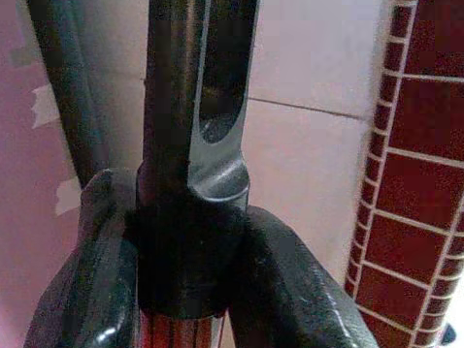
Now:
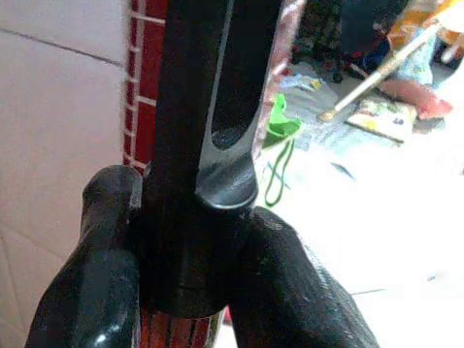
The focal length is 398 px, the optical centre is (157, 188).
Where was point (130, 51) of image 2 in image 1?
[379, 106]
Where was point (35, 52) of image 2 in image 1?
[266, 113]
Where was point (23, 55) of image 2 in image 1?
[254, 116]
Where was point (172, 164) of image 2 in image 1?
on the gripper
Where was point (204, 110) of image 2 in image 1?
on the gripper
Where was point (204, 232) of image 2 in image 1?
on the gripper
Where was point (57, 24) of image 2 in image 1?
[294, 87]
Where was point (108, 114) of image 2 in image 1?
[342, 164]
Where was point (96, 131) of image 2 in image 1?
[327, 180]
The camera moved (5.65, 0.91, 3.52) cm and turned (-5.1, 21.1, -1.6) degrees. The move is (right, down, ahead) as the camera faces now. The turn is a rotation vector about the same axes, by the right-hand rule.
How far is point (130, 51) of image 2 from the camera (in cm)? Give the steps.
Same point in image 1: (379, 106)
Lens distortion: small
Corrected for the turn = (379, 106) rotated by (5.1, -21.1, 1.6) degrees = (218, 84)
Parallax in x = 218 − 130 = 88 px
Pixels from centre = 218 − 157 = 61 px
Depth = (focal length × move right − pixels from centre × move ahead) ÷ parallax = (398 × 5.65 − 61 × 3.52) ÷ 88 = (2248.7 − 214.72) ÷ 88 = 2033.98 ÷ 88 = 23.1 cm
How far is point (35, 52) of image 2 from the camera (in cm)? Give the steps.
Same point in image 1: (266, 113)
Lens distortion: small
Corrected for the turn = (266, 113) rotated by (5.1, -21.1, 1.6) degrees = (120, 79)
Parallax in x = 120 − 35 = 85 px
Pixels from centre = 120 − 157 = -37 px
Depth = (focal length × move right − pixels from centre × move ahead) ÷ parallax = (398 × 5.65 − (-37) × 3.52) ÷ 85 = (2248.7 − (-130.24)) ÷ 85 = 2378.94 ÷ 85 = 28.0 cm
